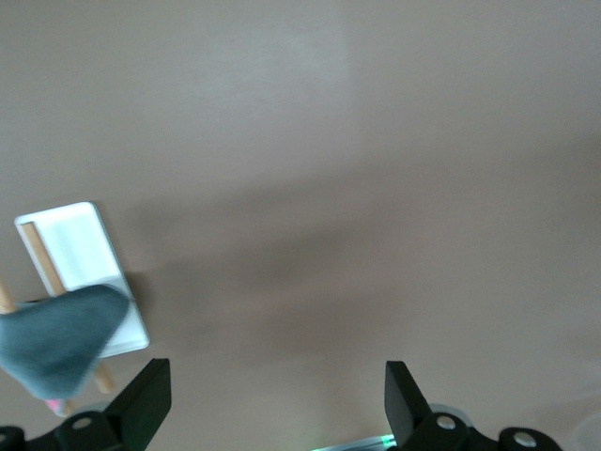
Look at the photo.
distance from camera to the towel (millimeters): 422
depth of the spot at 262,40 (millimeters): 456
